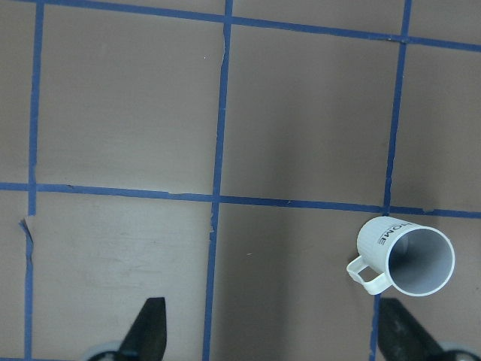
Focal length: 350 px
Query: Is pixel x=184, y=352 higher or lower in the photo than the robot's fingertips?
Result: Pixel x=184, y=352 is lower in the photo.
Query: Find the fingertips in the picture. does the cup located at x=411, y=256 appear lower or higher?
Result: In the picture, the cup located at x=411, y=256 appears higher than the fingertips.
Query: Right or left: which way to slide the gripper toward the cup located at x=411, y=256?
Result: For the cup located at x=411, y=256, it's right.
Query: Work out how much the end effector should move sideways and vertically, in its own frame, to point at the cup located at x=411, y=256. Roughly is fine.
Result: The gripper should go 22 centimetres to the right and 8 centimetres down.
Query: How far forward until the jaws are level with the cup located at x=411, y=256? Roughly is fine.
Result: It's 31 centimetres.
